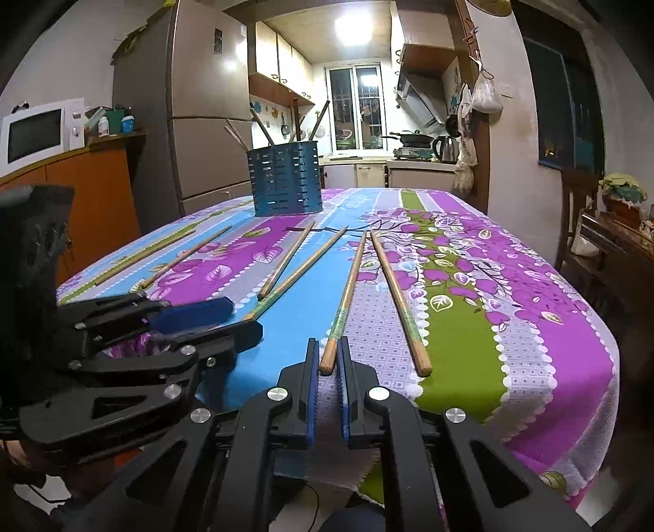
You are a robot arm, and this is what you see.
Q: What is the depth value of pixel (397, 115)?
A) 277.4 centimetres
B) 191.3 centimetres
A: A
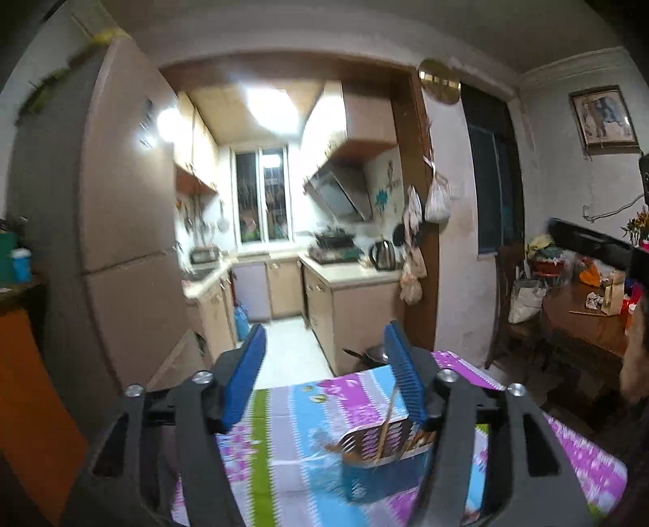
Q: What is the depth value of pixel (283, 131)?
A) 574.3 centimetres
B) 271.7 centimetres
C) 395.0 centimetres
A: B
